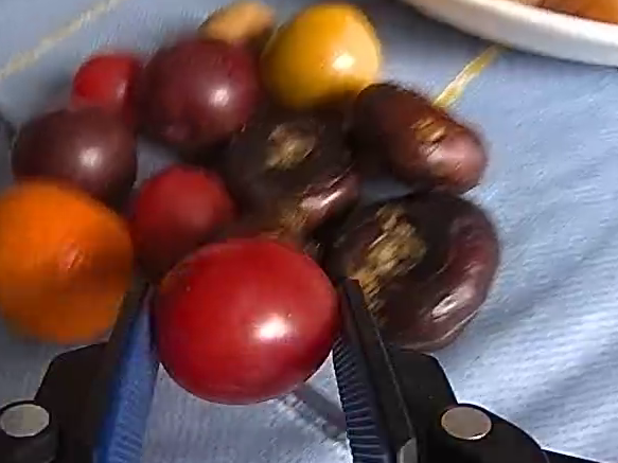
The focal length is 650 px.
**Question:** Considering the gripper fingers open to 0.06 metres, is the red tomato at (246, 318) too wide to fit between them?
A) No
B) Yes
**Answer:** A)

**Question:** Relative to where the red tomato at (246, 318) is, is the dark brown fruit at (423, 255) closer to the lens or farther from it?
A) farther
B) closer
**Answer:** A)

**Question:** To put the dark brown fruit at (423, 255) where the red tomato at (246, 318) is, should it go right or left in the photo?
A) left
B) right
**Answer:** A)

